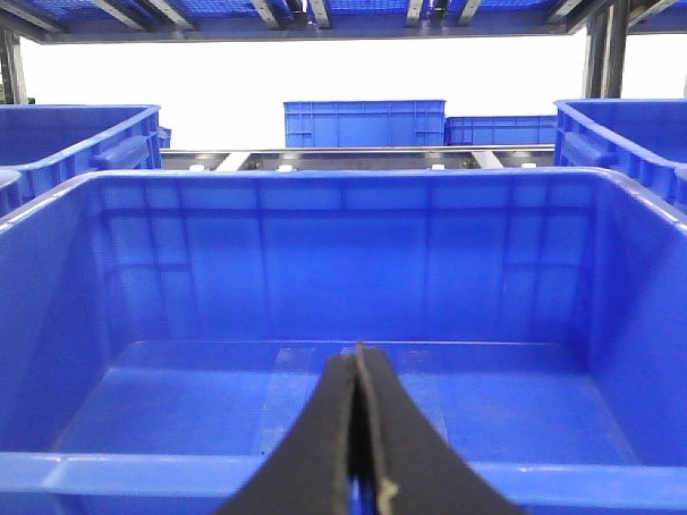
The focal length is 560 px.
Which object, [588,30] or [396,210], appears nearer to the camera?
[396,210]

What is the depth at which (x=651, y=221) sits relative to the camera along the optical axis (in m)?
0.367

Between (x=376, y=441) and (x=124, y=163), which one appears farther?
(x=124, y=163)

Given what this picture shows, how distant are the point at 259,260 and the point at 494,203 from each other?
20.2cm

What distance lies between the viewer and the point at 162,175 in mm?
454

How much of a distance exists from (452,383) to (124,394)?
26.5 cm

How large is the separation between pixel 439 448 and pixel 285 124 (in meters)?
1.470

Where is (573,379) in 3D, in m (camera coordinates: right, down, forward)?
(0.187, 0.099, 0.461)

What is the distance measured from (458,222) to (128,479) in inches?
13.41

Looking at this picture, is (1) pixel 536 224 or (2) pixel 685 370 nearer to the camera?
(2) pixel 685 370

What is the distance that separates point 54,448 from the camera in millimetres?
398

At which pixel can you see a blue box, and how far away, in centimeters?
[349, 186], 44.6 centimeters

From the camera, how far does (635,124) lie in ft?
2.453

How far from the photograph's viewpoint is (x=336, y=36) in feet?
6.611

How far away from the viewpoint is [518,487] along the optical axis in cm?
16.8

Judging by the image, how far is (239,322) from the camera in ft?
1.667

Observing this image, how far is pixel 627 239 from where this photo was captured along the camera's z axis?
1.306ft

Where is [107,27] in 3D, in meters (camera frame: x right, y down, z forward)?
(-0.851, -0.827, 2.008)
